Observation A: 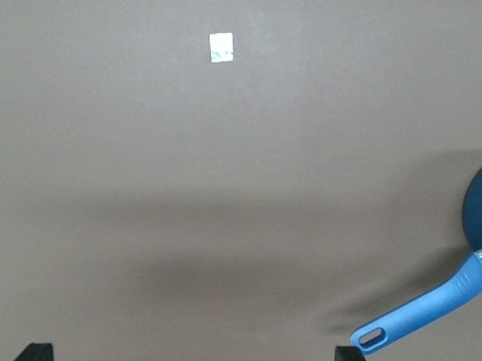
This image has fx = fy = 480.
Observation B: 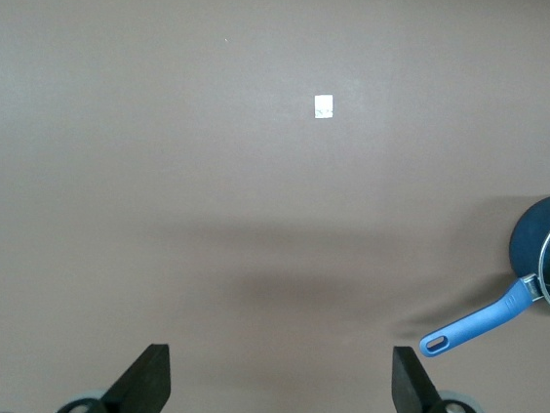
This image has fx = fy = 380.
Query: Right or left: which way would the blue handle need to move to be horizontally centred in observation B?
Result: left
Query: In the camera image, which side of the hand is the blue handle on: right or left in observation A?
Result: right
